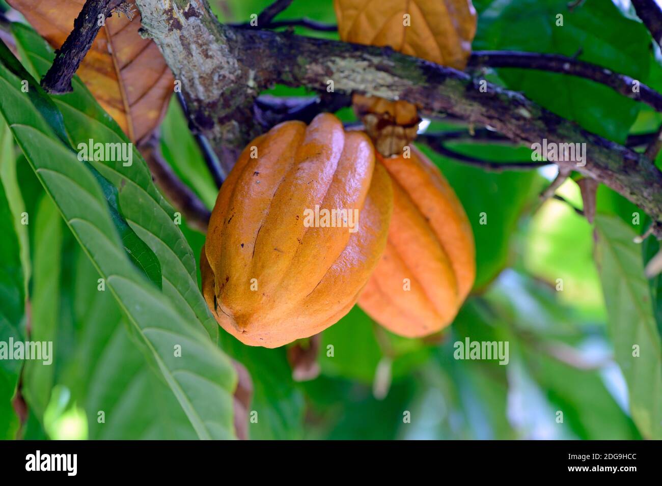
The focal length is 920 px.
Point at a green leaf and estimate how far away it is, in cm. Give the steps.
Pixel: (129, 187)
Opposite edges: (15, 23), (216, 338)
Size in pixels = sqrt((216 - 15)^2 + (338 - 23)^2) = 374 px
Physical size: about 19.4 cm
Distance = focal length * physical size / size in pixels = 920 * 19.4 / 374 = 47.7 cm
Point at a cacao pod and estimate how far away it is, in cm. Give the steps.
Pixel: (278, 238)
Opposite edges: (242, 342), (341, 125)
Size in pixels = sqrt((341 - 242)^2 + (342 - 125)^2) = 239 px
Physical size: about 12.6 cm
Distance = focal length * physical size / size in pixels = 920 * 12.6 / 239 = 48.5 cm
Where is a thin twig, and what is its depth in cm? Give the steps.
Pixel: (480, 161)
Opposite edges: (421, 137), (551, 164)
Size in pixels = sqrt((551 - 421)^2 + (164 - 137)^2) = 133 px
Physical size: about 9.3 cm
Distance = focal length * physical size / size in pixels = 920 * 9.3 / 133 = 64.3 cm
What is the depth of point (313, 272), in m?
0.48
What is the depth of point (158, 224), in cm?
47.2
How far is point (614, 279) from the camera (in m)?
0.69
